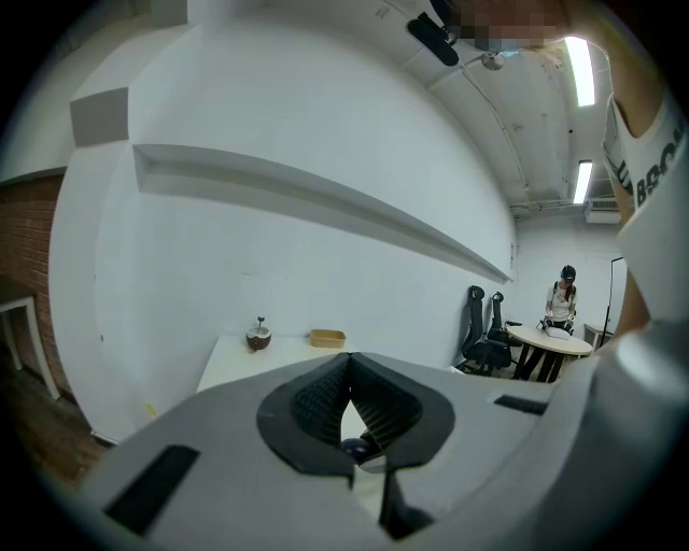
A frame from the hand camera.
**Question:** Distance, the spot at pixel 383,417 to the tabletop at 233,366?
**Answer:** The distance is about 0.588 metres.

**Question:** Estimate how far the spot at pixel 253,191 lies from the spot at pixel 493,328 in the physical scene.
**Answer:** Looks like 3.486 metres.

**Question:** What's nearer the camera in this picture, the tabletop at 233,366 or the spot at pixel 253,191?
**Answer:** I'd say the tabletop at 233,366.

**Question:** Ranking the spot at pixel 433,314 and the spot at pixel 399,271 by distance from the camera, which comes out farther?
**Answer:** It's the spot at pixel 433,314.

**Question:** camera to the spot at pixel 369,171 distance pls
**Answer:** Somewhere near 0.745 metres.

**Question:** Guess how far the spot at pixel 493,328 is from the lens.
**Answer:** 2.086 metres from the camera.

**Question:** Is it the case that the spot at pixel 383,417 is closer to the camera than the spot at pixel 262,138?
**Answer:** yes

